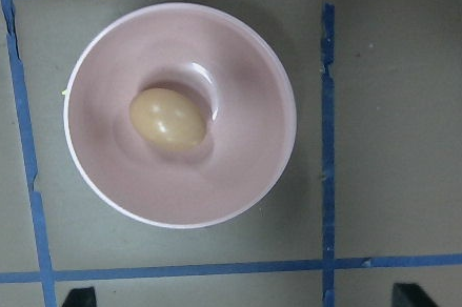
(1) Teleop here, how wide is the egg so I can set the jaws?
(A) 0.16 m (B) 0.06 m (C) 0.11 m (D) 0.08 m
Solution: (B) 0.06 m
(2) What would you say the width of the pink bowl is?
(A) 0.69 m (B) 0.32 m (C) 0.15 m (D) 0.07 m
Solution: (C) 0.15 m
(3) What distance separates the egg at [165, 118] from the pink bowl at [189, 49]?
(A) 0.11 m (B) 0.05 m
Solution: (B) 0.05 m
